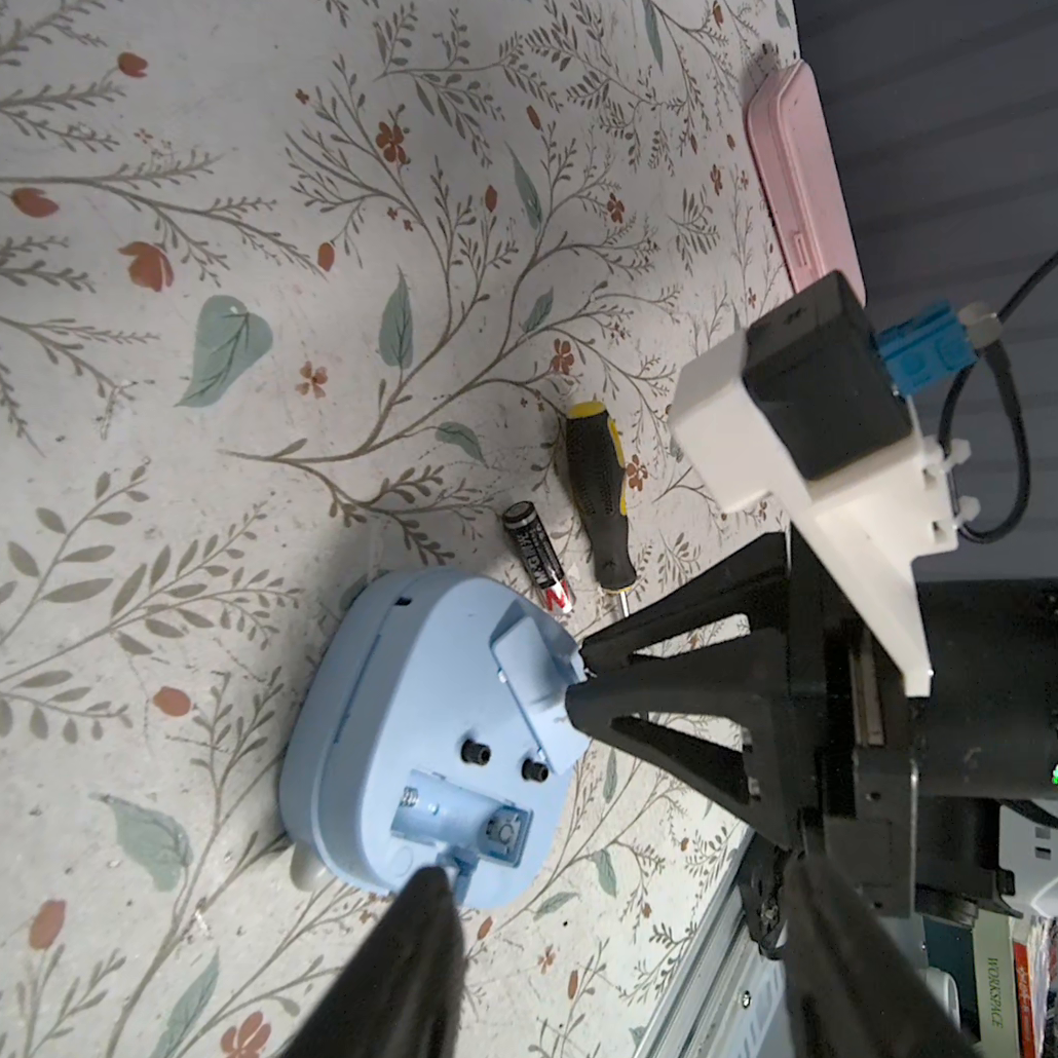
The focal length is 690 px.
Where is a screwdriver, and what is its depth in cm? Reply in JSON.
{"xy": [593, 451], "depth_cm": 29.1}
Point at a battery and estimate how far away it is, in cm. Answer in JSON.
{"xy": [525, 528], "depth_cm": 27.1}
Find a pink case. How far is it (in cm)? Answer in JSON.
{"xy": [785, 109], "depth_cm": 46.4}
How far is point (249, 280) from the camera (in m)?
0.20
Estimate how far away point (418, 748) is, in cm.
19.2
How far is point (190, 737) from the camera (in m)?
0.18
